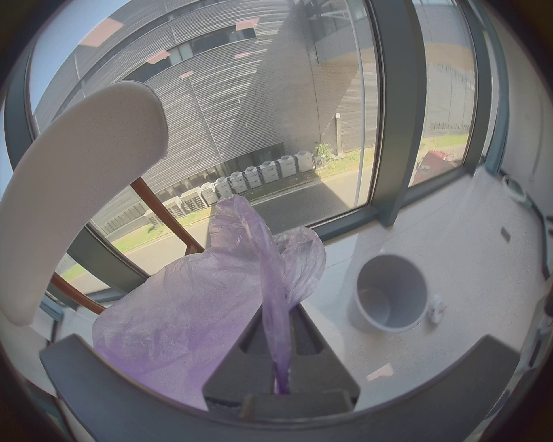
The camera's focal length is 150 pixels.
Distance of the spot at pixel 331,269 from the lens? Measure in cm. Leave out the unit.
62.2

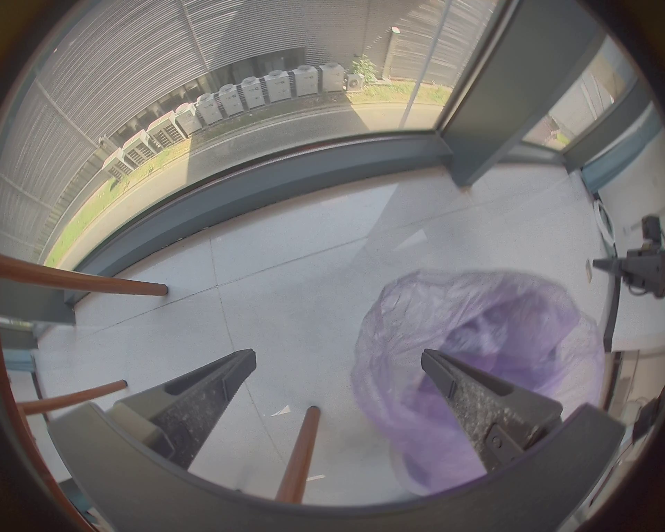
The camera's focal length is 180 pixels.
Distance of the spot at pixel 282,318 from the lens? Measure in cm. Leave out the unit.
32.4

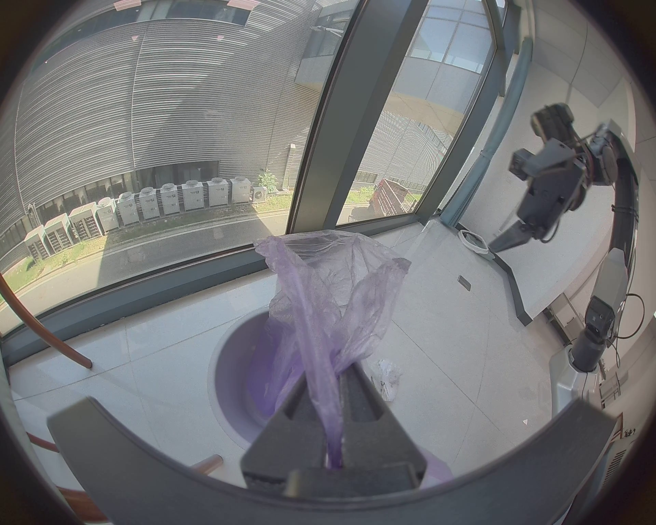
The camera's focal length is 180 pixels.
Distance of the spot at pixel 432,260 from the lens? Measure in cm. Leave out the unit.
110.9

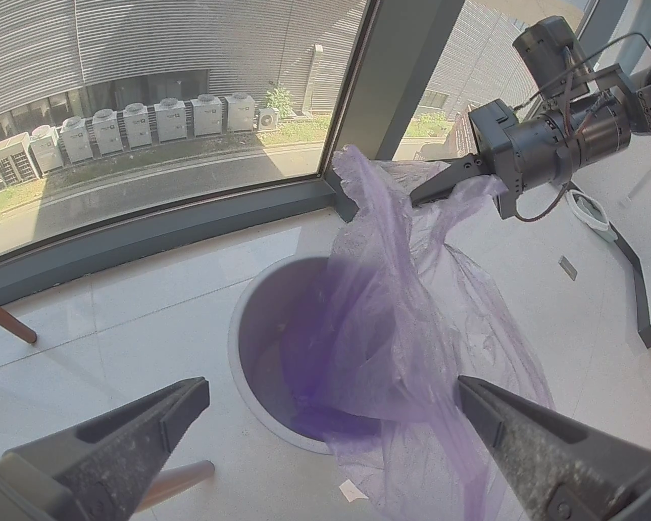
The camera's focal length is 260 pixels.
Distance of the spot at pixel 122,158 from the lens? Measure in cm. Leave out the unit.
42.5

